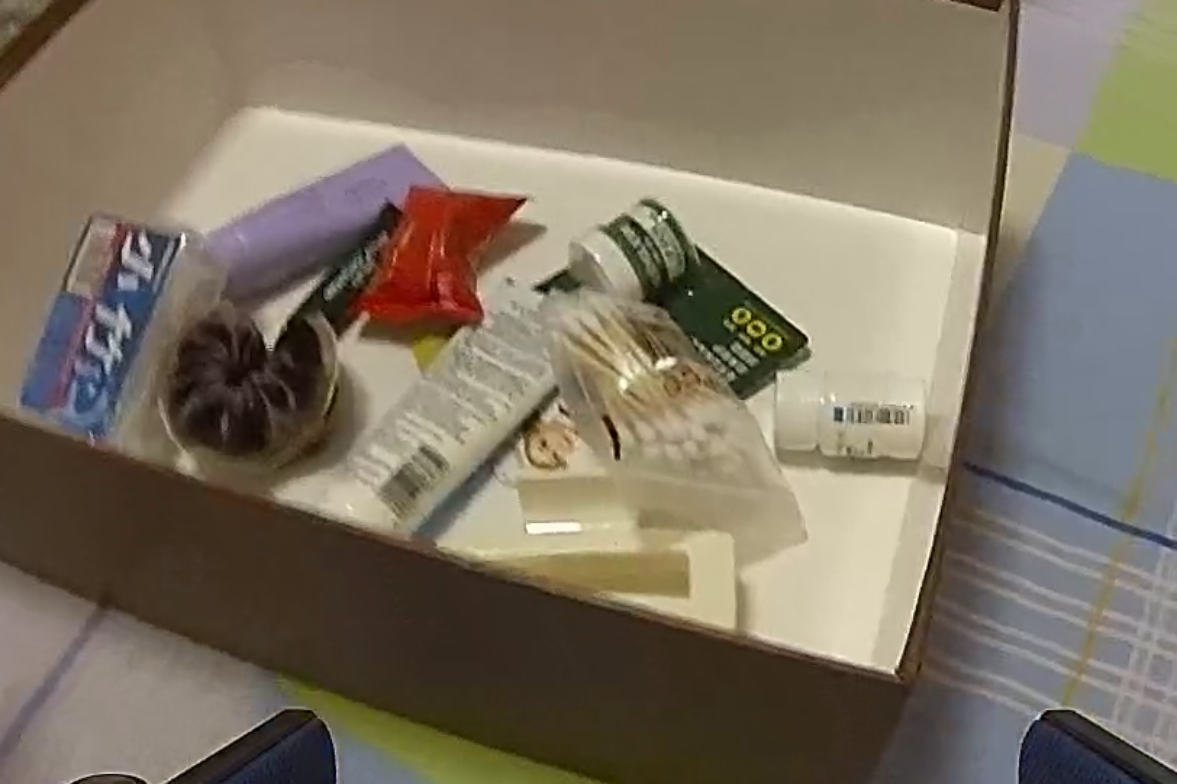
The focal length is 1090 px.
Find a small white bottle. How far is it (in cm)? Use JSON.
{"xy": [834, 415], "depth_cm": 33.2}
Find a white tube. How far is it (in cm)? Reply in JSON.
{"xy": [489, 381], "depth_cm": 35.4}
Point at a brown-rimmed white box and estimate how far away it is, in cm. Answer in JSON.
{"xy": [810, 100], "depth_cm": 37.7}
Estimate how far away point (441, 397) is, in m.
0.344
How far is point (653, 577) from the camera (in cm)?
30.7
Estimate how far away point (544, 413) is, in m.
0.364
